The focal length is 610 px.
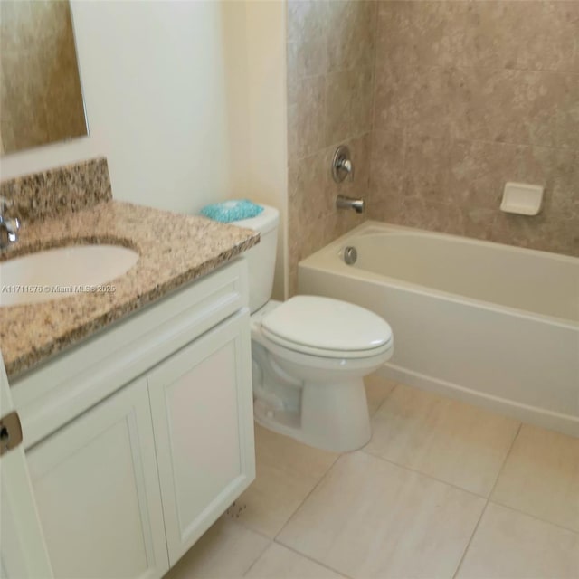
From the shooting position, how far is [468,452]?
2.14 m

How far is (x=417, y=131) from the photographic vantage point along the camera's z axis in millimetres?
2756

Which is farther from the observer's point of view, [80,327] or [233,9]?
[233,9]

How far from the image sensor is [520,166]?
2570 mm

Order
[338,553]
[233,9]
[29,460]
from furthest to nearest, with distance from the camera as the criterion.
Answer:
[233,9], [338,553], [29,460]

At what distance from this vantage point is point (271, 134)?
2.25 metres

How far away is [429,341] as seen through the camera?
7.89ft

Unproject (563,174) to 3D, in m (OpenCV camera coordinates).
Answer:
(1.12, -0.47, 2.49)

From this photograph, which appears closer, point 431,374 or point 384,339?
point 384,339

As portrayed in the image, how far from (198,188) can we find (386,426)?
112 cm

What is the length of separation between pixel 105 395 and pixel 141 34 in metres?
1.12

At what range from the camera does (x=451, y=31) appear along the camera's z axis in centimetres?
252

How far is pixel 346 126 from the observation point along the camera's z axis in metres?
2.62

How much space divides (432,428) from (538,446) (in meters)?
0.37

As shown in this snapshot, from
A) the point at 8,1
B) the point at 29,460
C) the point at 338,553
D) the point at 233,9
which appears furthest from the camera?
the point at 233,9

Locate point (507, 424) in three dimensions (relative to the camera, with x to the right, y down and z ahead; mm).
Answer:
(815, 506, 2283)

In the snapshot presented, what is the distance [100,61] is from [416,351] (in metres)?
1.56

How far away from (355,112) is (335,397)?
128 cm

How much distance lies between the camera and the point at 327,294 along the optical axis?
255 centimetres

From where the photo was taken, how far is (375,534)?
1.82 meters

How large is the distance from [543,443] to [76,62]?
1955 millimetres

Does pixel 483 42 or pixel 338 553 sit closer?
pixel 338 553

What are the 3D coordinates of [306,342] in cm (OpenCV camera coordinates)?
(5, 17, 197)
